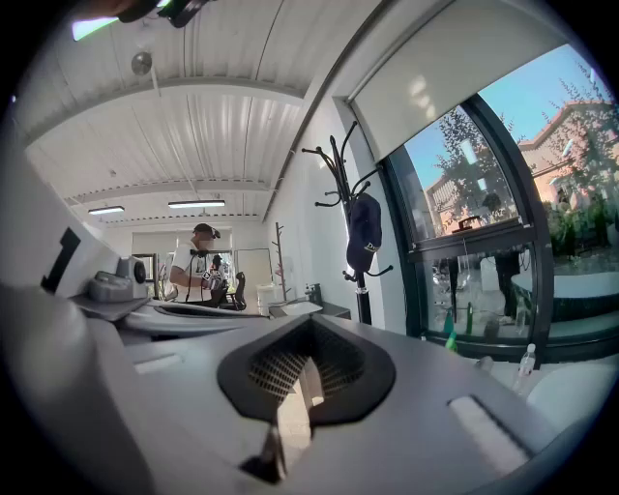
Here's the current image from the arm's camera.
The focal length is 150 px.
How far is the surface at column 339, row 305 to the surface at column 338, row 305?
26mm

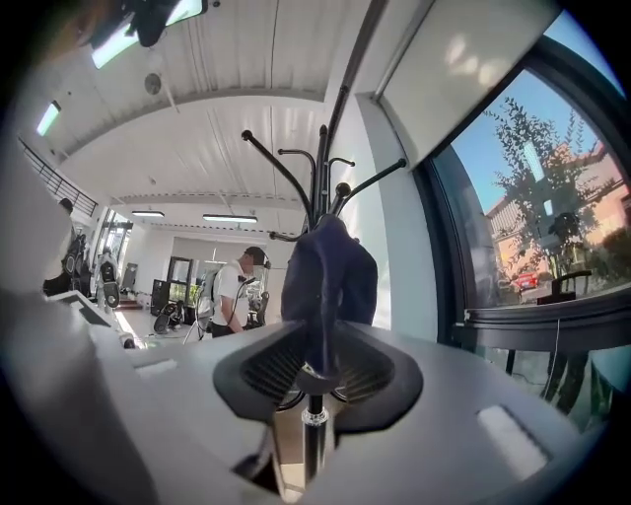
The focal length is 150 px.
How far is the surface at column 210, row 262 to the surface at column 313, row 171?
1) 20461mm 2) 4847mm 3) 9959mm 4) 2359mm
2

